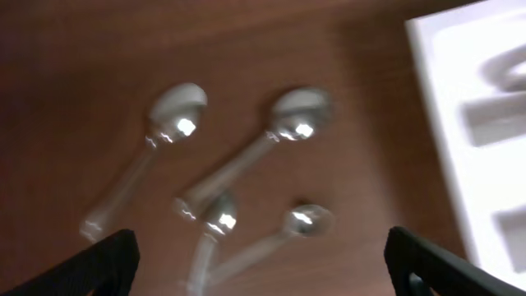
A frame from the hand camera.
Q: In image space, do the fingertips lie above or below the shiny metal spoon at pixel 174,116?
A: The fingertips appear below the shiny metal spoon at pixel 174,116 in the photo.
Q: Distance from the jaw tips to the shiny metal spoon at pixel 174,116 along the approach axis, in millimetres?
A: Ignoring sideways offset, the shiny metal spoon at pixel 174,116 is ahead of the fingertips along the gripper's axis by 183 mm.
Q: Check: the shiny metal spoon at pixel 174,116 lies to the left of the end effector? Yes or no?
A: Yes.
